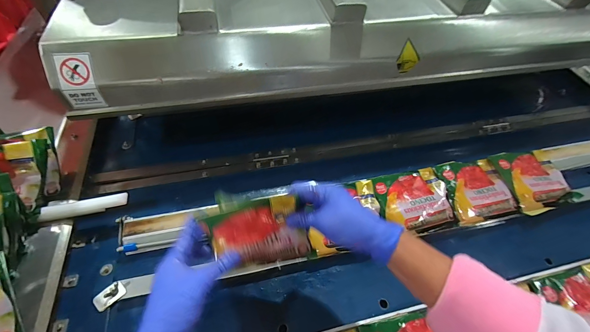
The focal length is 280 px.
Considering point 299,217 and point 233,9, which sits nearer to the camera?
point 299,217

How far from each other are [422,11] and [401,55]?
101 mm

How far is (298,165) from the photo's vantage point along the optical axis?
1.942 feet

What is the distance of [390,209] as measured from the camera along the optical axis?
505 millimetres

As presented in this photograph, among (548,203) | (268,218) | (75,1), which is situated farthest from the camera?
(548,203)

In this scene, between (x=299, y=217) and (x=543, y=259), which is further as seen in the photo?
(x=543, y=259)

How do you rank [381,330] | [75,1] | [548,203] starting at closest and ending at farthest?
[381,330] → [75,1] → [548,203]

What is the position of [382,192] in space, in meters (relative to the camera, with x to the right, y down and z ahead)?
(0.166, 0.051, 0.528)

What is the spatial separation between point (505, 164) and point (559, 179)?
0.365 ft

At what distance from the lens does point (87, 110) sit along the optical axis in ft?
1.463

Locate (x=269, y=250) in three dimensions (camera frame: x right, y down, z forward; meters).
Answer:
(-0.034, 0.111, 0.367)

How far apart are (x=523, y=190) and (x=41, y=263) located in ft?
2.776

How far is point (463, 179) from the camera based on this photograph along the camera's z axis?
21.29 inches

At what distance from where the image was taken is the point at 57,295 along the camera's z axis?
16.09 inches

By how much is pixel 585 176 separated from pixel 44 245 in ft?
3.412

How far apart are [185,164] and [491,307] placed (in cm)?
53.0

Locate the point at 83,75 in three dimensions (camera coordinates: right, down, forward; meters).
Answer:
(-0.320, -0.137, 0.421)

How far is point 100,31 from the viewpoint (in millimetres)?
432

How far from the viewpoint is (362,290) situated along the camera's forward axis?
0.445 metres

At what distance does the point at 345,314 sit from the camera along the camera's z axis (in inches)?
16.80

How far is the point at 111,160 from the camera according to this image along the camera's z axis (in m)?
0.553

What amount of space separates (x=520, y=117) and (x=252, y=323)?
2.588 feet
